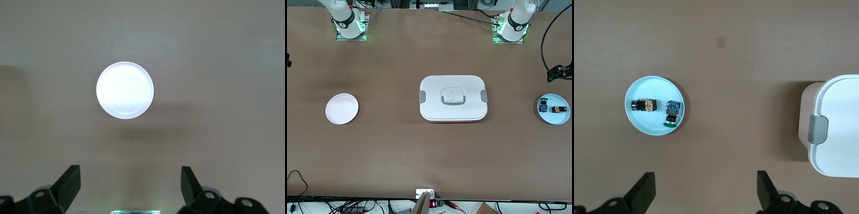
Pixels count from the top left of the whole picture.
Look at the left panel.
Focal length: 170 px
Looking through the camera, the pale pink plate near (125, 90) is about 56.4 centimeters away.
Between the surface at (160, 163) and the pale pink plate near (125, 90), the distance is 28.7 centimeters.
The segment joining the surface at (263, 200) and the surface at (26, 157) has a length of 89.7 centimeters.
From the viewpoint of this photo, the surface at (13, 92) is 56.6 centimeters away.
